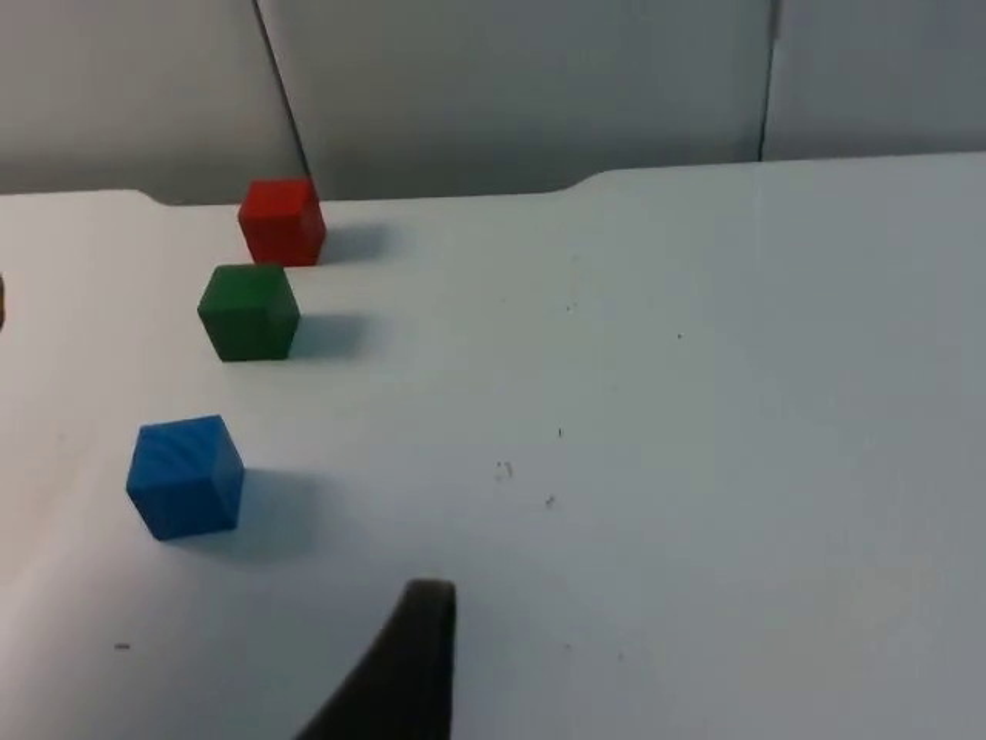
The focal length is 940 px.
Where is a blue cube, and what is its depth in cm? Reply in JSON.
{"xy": [187, 466], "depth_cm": 54.3}
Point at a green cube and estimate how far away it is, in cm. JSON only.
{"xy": [248, 309], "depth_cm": 64.1}
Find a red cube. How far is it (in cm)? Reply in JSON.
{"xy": [282, 224], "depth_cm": 72.5}
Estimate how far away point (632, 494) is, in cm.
55.5
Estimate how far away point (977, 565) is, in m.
0.497
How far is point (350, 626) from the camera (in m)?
0.514
